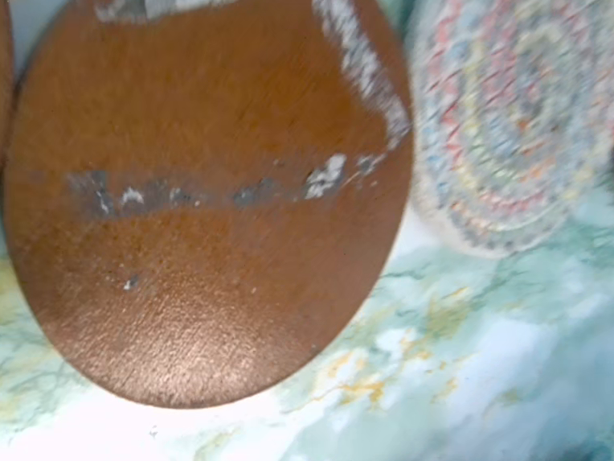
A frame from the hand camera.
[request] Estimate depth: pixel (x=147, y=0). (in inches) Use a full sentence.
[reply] The camera is separated from pixel (x=147, y=0) by 4.1 in.
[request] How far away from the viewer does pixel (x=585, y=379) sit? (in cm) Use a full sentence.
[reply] The camera is separated from pixel (x=585, y=379) by 27.4 cm.
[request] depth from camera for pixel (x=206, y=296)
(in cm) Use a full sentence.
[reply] Seen from the camera, pixel (x=206, y=296) lies at a depth of 13.0 cm.
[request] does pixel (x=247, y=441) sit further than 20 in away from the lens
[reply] no
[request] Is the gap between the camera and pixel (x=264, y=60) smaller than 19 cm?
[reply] yes
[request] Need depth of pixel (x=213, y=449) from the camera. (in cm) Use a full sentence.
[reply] The camera is separated from pixel (x=213, y=449) by 16.0 cm.
